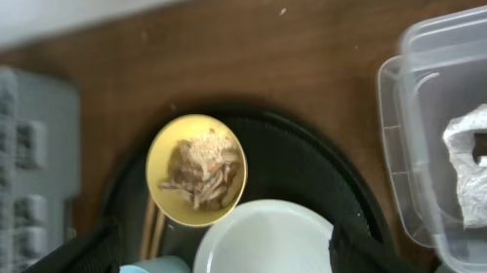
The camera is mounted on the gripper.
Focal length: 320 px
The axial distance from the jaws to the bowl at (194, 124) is 26.3 cm.
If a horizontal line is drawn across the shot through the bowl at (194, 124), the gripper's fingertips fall below it.
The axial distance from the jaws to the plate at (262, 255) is 18.7 cm.
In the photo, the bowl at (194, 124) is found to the left of the gripper.
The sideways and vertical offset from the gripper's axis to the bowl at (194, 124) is 3.6 cm left and 8.9 cm down.
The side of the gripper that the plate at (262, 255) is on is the right.
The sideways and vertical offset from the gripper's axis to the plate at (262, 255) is 4.2 cm right and 21.6 cm down.
